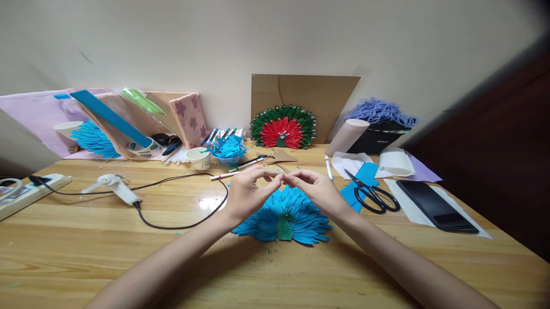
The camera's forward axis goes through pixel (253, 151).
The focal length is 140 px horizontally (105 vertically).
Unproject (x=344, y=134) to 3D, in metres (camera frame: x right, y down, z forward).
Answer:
(0.275, -0.069, 0.411)

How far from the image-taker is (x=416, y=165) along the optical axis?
454mm

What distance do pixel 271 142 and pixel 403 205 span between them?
42.5 centimetres

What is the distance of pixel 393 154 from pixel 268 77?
0.540 meters

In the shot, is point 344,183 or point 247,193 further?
point 344,183

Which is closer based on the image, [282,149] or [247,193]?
[247,193]

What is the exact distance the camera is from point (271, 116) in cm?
48.1

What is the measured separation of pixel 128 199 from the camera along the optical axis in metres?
0.320

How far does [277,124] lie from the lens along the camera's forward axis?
492mm

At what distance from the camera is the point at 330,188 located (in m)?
0.214

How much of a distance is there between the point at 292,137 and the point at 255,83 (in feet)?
0.876

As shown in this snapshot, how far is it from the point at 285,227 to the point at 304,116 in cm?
42.9

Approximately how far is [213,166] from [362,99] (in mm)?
577

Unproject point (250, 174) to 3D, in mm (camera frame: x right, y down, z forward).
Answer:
(-4, 45, 208)

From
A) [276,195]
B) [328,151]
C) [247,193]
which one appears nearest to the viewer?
[247,193]

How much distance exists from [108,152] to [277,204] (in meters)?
0.596

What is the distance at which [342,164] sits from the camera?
456 mm

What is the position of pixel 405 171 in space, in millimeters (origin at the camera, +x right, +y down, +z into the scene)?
(461, 79, 410)

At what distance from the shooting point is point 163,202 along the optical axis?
33.7 centimetres

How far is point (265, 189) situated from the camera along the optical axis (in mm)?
206

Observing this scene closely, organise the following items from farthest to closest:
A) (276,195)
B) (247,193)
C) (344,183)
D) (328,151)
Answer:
(328,151), (344,183), (276,195), (247,193)

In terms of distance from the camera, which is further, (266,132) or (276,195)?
(266,132)

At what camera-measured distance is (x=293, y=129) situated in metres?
0.494
